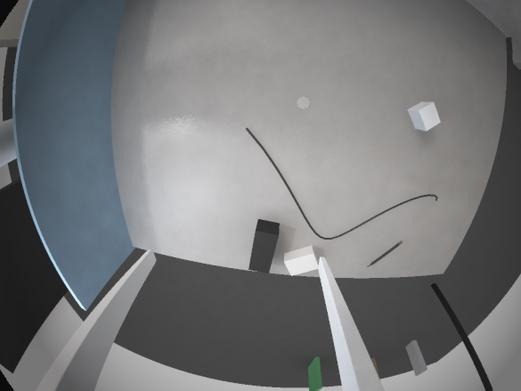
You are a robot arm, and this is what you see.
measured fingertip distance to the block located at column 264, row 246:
31.4 centimeters
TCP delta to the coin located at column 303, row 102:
7.0 centimeters to the right, 8.9 centimeters up, 29.2 centimeters forward
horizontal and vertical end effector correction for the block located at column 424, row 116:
29.0 centimeters to the right, 8.9 centimeters up
